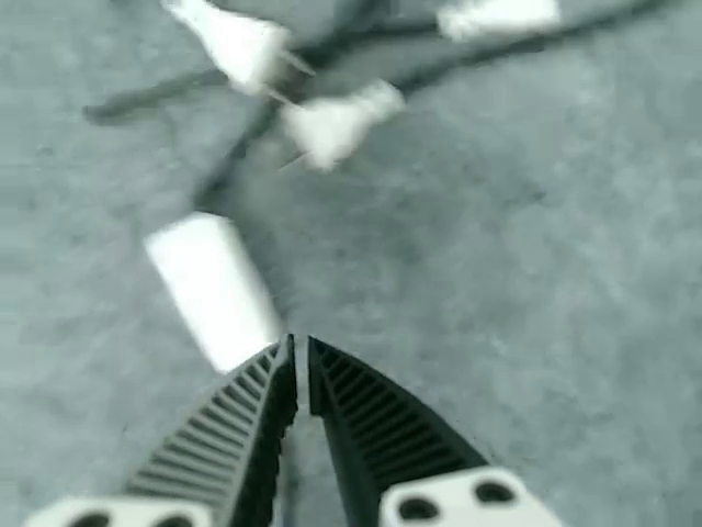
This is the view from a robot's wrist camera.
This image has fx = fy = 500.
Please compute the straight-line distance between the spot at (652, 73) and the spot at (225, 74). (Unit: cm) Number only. 12.5
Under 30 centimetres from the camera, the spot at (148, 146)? yes
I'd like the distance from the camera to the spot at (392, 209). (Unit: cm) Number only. 15.6
